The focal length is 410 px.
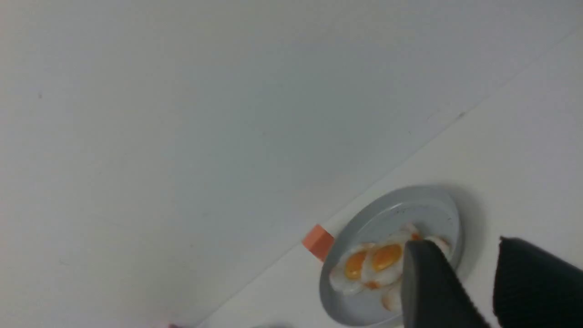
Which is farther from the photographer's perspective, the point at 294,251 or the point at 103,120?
the point at 294,251

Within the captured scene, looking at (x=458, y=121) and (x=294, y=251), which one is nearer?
(x=458, y=121)

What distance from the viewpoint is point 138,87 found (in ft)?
1.782

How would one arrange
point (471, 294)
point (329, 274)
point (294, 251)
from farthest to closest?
point (294, 251)
point (329, 274)
point (471, 294)

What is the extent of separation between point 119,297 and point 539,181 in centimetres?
65.1

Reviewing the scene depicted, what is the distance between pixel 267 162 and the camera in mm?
597

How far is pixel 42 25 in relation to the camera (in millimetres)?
505

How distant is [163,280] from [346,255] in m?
0.344

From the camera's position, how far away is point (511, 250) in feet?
0.330

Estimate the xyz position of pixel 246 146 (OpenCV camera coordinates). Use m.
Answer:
(-0.077, -0.035, 0.585)

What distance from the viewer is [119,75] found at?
53.5 cm

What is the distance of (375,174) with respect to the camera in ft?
1.998

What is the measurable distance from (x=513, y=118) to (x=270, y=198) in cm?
34.2

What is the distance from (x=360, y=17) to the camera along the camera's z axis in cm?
50.8

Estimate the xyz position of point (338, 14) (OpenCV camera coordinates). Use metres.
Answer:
(0.047, -0.192, 0.505)

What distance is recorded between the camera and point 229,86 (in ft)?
1.788

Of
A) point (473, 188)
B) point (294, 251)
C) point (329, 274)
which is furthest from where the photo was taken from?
point (294, 251)

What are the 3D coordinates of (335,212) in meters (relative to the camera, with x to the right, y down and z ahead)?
(0.055, 0.064, 0.637)

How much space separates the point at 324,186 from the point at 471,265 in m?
0.271

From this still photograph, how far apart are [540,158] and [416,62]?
0.651 ft

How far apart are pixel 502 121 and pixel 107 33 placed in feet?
1.611

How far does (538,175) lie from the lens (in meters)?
0.399

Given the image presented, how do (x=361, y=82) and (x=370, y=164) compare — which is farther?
(x=370, y=164)
